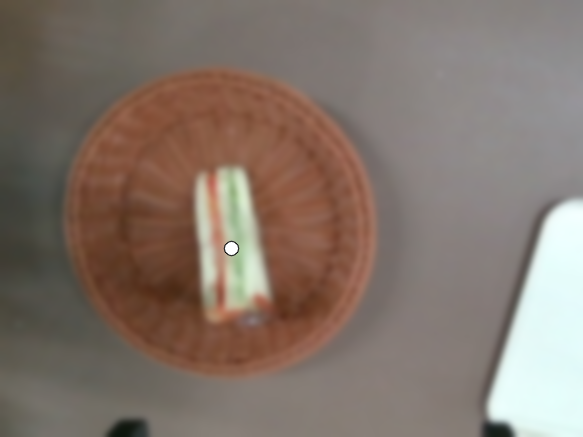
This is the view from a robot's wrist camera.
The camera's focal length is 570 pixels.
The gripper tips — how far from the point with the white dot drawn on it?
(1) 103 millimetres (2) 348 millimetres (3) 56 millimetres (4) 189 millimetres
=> (2) 348 millimetres
